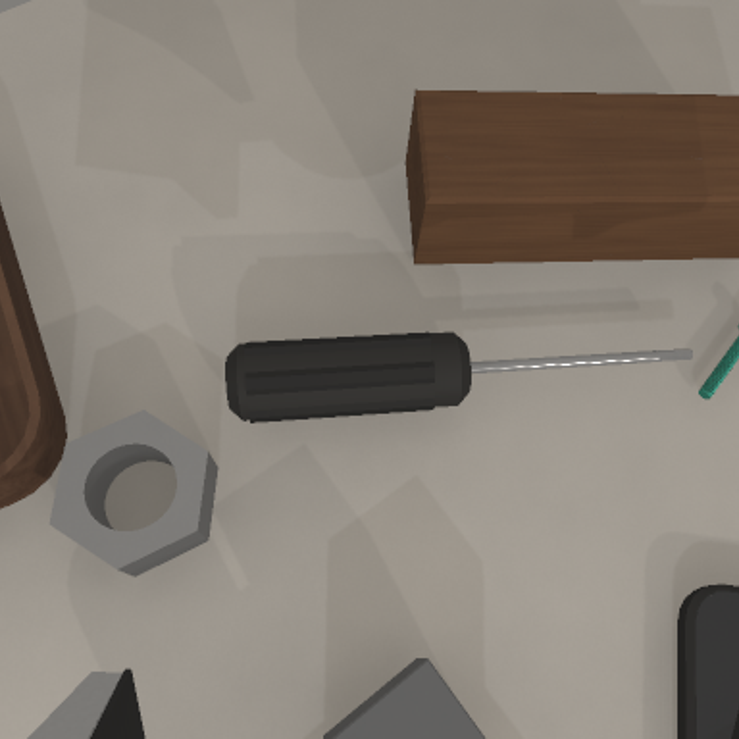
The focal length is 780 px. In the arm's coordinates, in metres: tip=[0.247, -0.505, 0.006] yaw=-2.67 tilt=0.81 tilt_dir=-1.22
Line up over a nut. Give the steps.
Nut: at (97, 476)
Where the gripper would land if lowered straight down: (406, 694)
Offset right in the picture ≈ -0.074 m
Offset up in the picture ≈ 0.046 m
Picture right, in the arm's axes = (cos(yaw), sin(yaw)) = (cos(-2.67), sin(-2.67)) = (-0.891, -0.454)
Picture up, in the arm's axes = (-sin(yaw), cos(yaw)) = (0.454, -0.891)
Move = offset right * picture right + offset up * picture up = -0.074 * (-0.891, -0.454) + 0.046 * (0.454, -0.891) = (0.087, -0.007) m
New position = tip + move = (0.247, -0.505) + (0.087, -0.007) = (0.334, -0.512) m
Length of the move = sqrt(0.087^2 + (-0.007)^2) = 0.087 m
Already lined up (within 0.02 m)? 0.087 >= 0.02, so no
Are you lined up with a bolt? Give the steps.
Bolt: at (720, 372)
Where the gripper would land if lowered straight down: (406, 694)
Offset right in the picture ≈ 0.087 m
Offset up in the picture ≈ 0.086 m
Picture right, in the arm's axes = (cos(yaw), sin(yaw)) = (cos(-2.67), sin(-2.67)) = (-0.891, -0.454)
Picture up, in the arm's axes = (-sin(yaw), cos(yaw)) = (0.454, -0.891)
Move = offset right * picture right + offset up * picture up = 0.087 * (-0.891, -0.454) + 0.086 * (0.454, -0.891) = (-0.038, -0.116) m
New position = tip + move = (0.247, -0.505) + (-0.038, -0.116) = (0.209, -0.621) m
Length of the move = sqrt((-0.038)^2 + (-0.116)^2) = 0.122 m
Lined up (within 0.02 m)? 0.122 >= 0.02, so no
